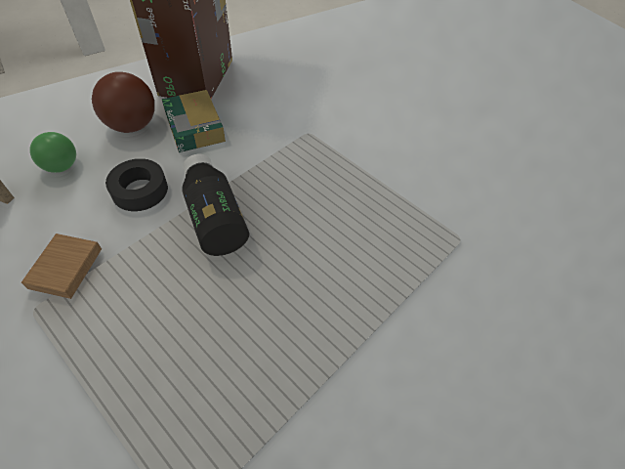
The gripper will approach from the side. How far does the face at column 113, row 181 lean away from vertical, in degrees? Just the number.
88
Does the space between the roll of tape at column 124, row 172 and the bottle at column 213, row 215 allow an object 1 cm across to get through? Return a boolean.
True
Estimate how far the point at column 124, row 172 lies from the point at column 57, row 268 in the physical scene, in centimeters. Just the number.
12
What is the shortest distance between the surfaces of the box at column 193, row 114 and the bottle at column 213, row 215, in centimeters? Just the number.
5
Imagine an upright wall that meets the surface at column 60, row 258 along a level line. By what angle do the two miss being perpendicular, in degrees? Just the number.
0
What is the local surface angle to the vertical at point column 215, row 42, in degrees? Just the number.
0
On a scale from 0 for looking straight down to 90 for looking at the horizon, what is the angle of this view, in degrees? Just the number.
36
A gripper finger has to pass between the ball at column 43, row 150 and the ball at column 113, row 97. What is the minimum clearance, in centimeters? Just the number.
4
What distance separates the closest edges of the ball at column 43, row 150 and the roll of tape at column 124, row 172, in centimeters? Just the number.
5
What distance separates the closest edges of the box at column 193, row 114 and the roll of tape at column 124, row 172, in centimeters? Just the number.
4
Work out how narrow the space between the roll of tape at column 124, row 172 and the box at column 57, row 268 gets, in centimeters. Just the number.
5
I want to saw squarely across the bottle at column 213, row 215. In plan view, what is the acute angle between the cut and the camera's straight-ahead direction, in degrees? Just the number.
67
